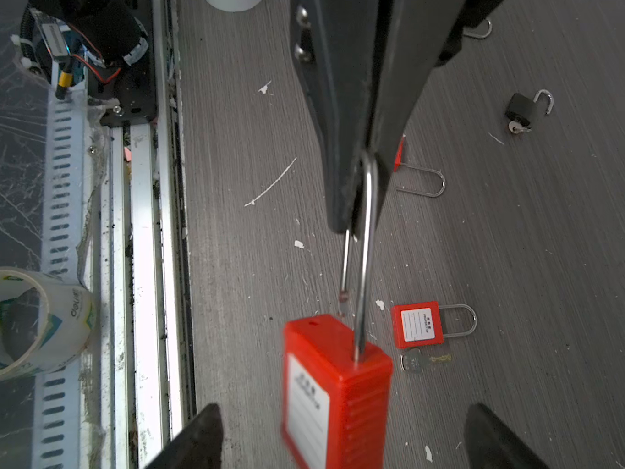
[request] Suppose a robot must pull the thin metal key at column 414, row 361, not push it, so it lines up with the image centre. Which side of the thin metal key at column 414, row 361 should the gripper hold, right or left?
[reply] left
[request] Imagine walking toward the camera from a point far beyond both objects along its line of sight. Which would you reach second, the thin metal key at column 414, row 361 or the padlock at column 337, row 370?
[reply] the padlock
[request] Quick one, camera's view: which side of the thin metal key at column 414, row 361 is closer to the gripper, left or right?
[reply] left
